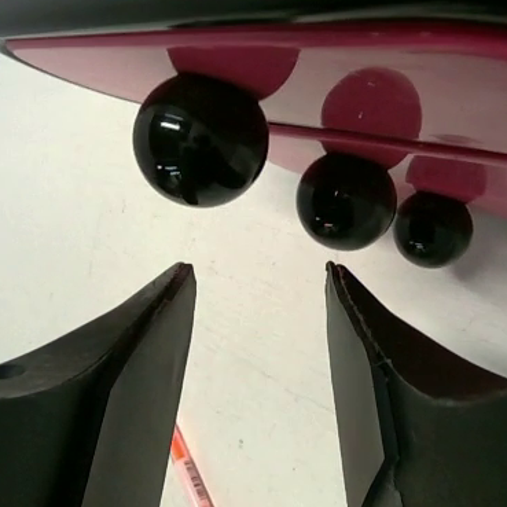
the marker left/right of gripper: left
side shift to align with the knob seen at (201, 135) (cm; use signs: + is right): -1.0
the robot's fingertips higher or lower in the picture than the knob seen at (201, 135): lower
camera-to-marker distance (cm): 32.6
